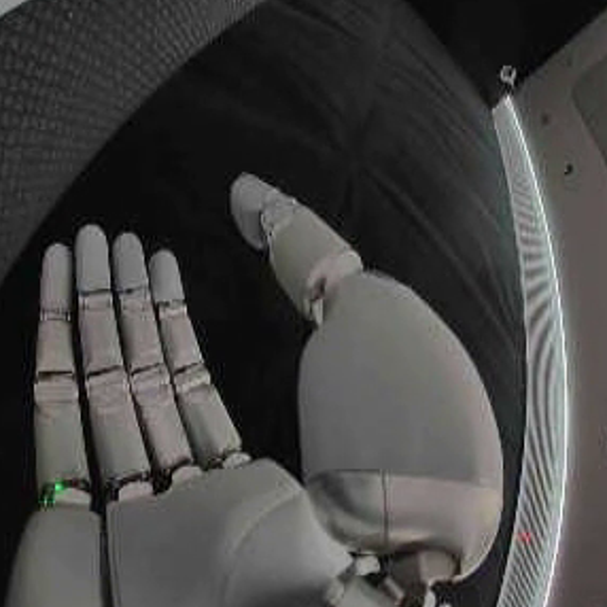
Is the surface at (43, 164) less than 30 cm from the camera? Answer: yes
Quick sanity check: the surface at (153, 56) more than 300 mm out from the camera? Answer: no
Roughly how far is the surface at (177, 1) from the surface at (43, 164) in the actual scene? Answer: 15.6 cm
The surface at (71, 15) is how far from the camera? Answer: 9.1 cm
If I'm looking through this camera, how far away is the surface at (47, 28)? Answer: 8.1 cm
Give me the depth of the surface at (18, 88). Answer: 8.4 cm
